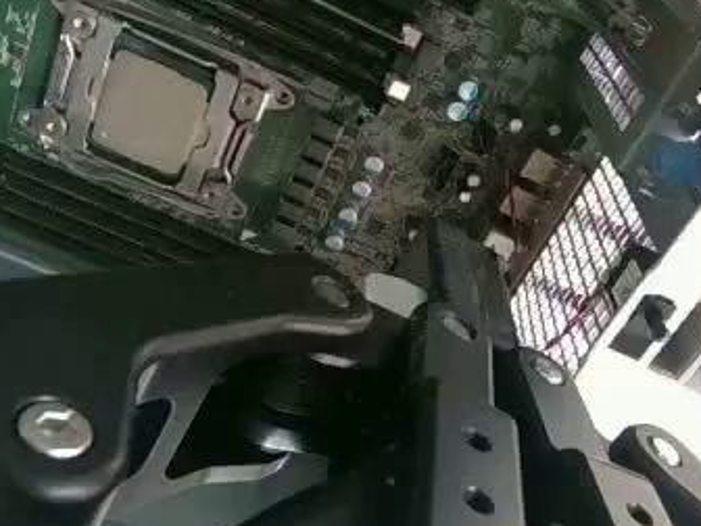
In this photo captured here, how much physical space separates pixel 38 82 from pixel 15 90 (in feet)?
0.04

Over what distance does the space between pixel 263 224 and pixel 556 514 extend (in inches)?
11.26

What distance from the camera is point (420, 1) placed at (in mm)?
321

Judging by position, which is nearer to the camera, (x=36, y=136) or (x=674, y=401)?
(x=36, y=136)

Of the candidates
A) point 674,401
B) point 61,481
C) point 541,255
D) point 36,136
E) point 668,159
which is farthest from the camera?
point 674,401

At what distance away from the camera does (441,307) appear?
0.13 m

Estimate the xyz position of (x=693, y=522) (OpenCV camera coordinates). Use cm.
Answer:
(4.6, 3.5, 10.6)

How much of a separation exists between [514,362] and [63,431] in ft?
0.24

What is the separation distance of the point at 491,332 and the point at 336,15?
0.22 m

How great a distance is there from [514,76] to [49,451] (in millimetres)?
292

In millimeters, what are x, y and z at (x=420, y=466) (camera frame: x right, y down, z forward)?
(8, 22, 87)

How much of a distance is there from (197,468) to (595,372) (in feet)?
0.46

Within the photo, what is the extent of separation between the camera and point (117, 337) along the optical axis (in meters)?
0.09

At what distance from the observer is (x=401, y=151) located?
1.155ft

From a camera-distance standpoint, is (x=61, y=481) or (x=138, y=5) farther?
(x=138, y=5)

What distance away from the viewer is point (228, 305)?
0.339ft

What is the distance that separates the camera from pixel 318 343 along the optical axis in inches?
4.42

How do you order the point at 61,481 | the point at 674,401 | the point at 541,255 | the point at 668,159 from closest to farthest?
1. the point at 61,481
2. the point at 668,159
3. the point at 541,255
4. the point at 674,401

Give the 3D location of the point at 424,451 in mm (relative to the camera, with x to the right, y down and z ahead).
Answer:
(8, 21, 89)

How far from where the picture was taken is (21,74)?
35.0 centimetres

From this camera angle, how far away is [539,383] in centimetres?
12.4

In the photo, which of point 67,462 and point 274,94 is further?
point 274,94

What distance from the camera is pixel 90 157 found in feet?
1.18
